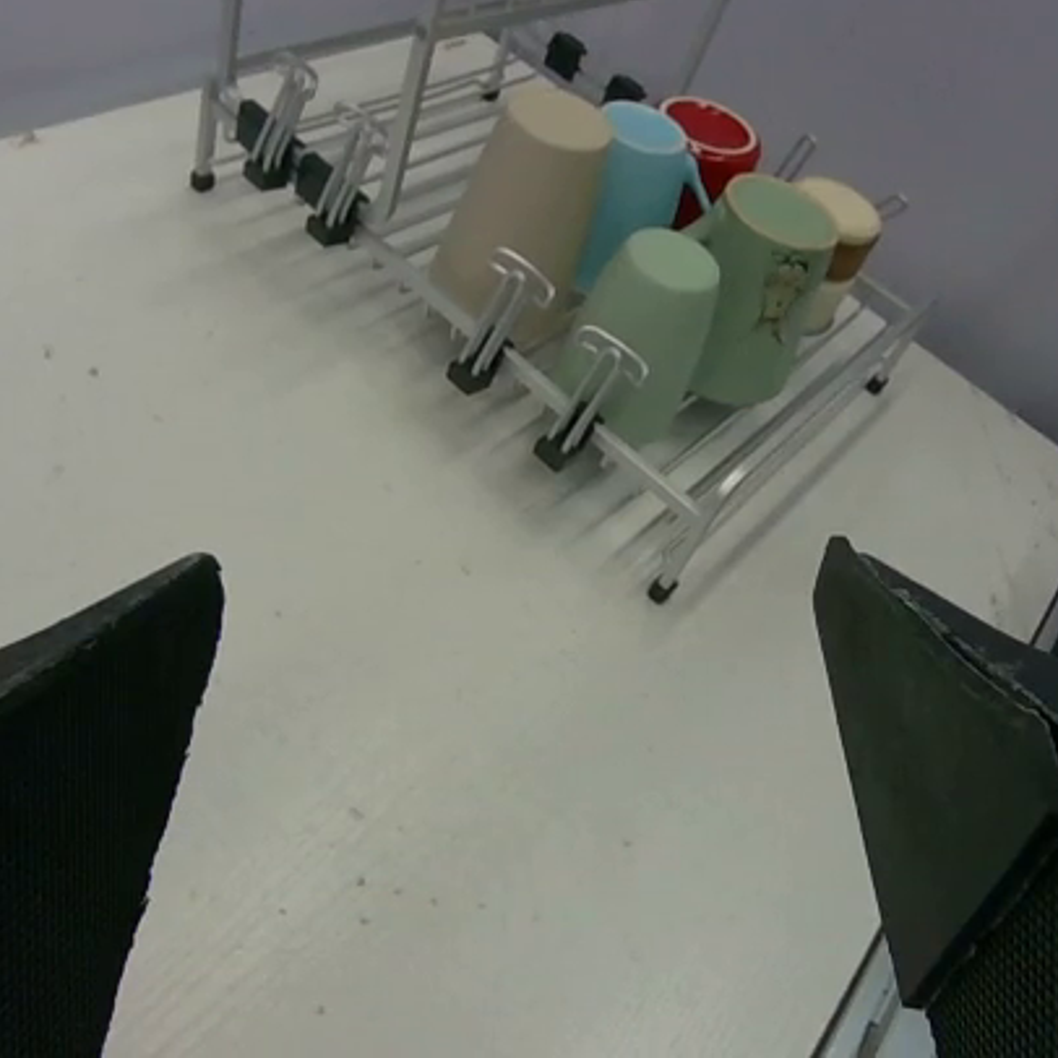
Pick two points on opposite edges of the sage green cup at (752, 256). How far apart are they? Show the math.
Real size ≈ 13.5 cm
Endpoints: (703, 395), (780, 181)
Apparent size = sqrt((780 - 703)^2 + (395 - 181)^2) = 227 px
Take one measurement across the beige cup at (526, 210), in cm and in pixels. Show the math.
Real size ≈ 7.1 cm
Endpoints: (470, 183), (585, 238)
Apparent size = sqrt((585 - 470)^2 + (238 - 183)^2) = 127 px
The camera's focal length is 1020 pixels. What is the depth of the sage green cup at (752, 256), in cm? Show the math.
Depth = focal length * real size / apparent size = 1020 * 13.5 / 227 = 60.7 cm
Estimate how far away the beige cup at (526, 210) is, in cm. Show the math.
Depth = focal length * real size / apparent size = 1020 * 7.1 / 127 = 57.0 cm
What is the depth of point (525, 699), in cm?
50.9
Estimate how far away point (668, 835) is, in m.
0.486
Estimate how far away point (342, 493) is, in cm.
55.7
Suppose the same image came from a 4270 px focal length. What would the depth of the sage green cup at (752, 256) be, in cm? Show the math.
Depth = focal length * real size / apparent size = 4270 * 13.5 / 227 = 253.9 cm
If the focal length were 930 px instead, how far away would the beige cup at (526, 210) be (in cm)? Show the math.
Depth = focal length * real size / apparent size = 930 * 7.1 / 127 = 52.0 cm
